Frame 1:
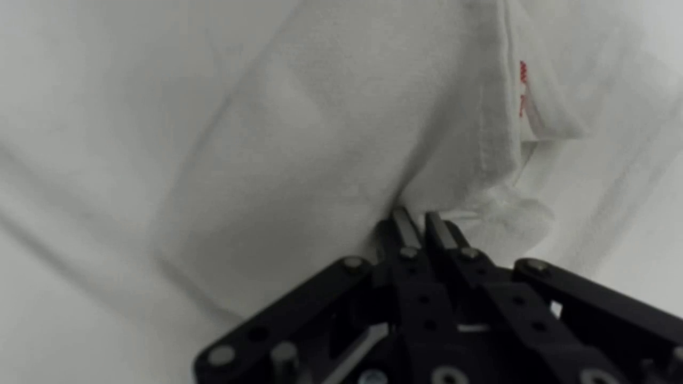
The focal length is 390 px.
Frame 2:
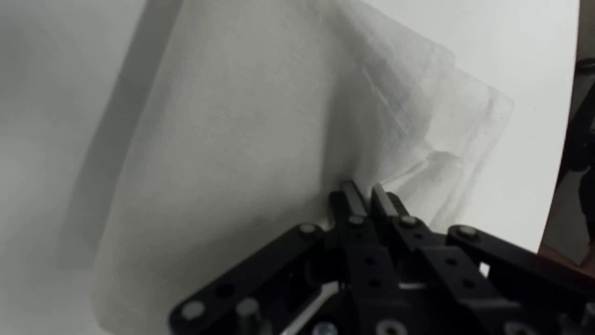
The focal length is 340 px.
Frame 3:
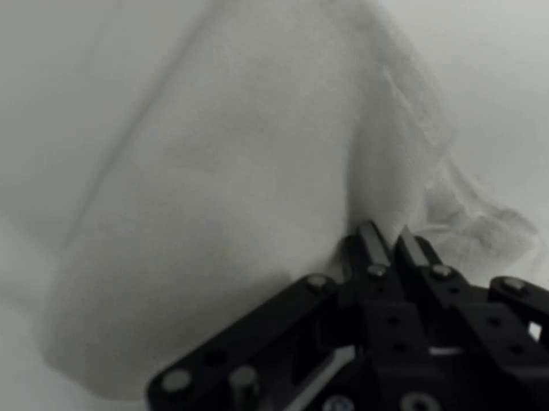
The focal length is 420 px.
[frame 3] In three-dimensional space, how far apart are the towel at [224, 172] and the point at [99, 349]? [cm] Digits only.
8.8
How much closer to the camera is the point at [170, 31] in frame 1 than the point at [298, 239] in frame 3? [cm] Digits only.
3.0
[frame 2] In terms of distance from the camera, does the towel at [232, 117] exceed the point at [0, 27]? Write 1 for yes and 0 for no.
1
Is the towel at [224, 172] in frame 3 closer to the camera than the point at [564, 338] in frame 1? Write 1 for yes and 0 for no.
0
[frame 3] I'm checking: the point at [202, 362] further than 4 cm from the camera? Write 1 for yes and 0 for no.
1
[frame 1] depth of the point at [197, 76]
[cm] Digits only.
14.6
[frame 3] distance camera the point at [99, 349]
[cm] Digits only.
17.3
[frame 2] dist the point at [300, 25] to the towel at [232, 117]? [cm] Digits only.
5.2
